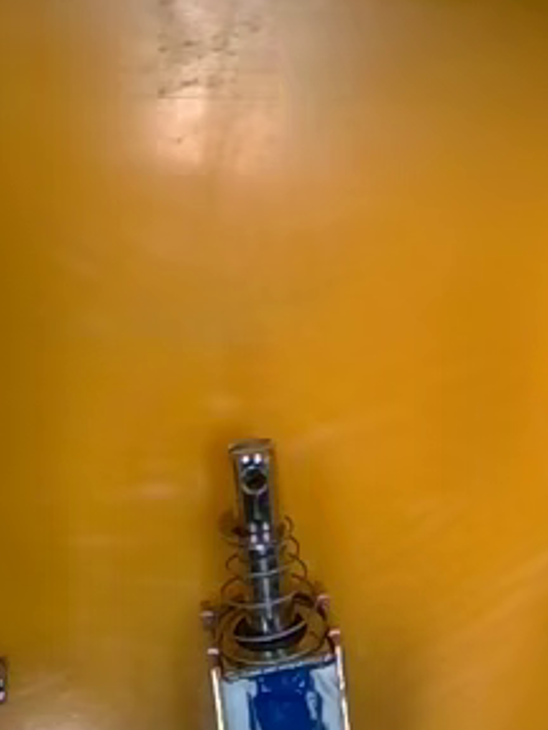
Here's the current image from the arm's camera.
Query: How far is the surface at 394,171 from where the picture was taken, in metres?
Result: 0.113 m
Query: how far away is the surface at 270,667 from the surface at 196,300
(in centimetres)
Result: 4.2 cm
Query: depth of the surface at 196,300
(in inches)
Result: 4.4 in
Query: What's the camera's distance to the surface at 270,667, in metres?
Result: 0.114 m
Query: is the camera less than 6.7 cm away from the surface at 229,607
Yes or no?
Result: No
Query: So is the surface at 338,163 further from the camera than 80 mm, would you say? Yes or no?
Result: Yes
